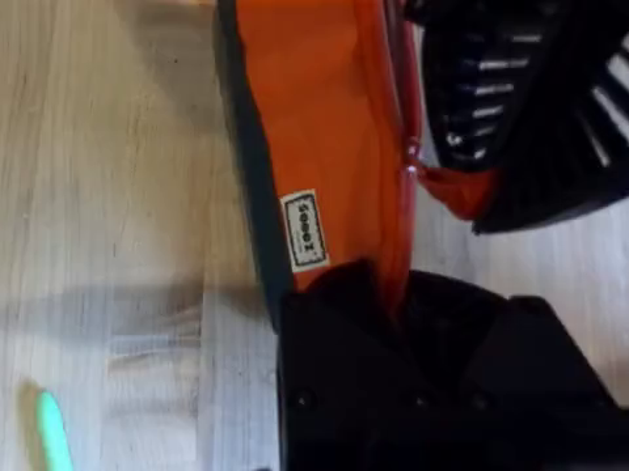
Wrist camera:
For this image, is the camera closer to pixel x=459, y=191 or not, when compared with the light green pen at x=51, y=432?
yes
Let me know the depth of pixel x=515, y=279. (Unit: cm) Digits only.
30
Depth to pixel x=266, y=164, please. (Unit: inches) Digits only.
11
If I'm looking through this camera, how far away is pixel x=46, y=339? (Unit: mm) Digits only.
231
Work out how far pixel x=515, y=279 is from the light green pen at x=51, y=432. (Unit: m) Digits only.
0.27
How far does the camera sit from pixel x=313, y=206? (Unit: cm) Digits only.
21
